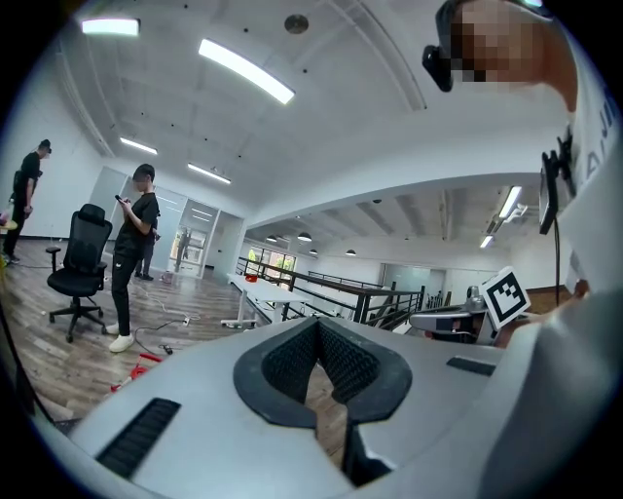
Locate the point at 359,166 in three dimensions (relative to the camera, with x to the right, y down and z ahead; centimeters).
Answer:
(63.7, -115.4, 188.2)

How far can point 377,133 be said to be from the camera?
69.09 inches

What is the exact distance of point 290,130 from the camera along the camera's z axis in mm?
2553

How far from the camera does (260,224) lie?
437.7 centimetres

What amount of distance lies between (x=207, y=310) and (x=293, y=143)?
3.760 meters

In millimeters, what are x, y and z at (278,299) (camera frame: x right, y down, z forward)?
(-326, 477, 1283)

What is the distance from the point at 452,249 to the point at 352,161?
5.475 metres

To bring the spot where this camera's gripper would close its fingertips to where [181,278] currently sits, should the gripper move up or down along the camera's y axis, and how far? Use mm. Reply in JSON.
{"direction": "down", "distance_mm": 795}

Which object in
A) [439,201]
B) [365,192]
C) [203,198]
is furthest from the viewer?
[203,198]

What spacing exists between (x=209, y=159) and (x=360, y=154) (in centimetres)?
447.9

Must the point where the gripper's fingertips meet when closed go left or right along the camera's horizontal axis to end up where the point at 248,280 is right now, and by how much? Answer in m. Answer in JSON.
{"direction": "left", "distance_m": 0.859}

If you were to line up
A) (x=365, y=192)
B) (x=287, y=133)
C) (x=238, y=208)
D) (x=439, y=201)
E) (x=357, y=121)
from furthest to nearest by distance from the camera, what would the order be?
1. (x=238, y=208)
2. (x=439, y=201)
3. (x=287, y=133)
4. (x=357, y=121)
5. (x=365, y=192)

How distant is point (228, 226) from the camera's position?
4.818 m

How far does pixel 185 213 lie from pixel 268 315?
404.7cm

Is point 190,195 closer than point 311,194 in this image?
No

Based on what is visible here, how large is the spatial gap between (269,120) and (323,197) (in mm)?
2077

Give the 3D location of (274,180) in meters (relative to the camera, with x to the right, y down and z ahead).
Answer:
(-1.225, -2.067, 4.241)

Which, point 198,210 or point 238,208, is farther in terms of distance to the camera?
point 238,208

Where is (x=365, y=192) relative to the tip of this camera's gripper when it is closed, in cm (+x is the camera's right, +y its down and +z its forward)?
(62.2, -73.7, 159.9)

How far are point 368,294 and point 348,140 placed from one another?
2446 millimetres

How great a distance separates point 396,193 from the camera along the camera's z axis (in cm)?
153.7

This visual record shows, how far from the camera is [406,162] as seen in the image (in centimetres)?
137.4

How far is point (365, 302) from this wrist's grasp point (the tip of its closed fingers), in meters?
1.632

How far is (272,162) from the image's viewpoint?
3644 millimetres

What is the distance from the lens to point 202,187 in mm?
3790

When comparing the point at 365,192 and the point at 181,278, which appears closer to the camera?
the point at 365,192

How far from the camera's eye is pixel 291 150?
3.127 m
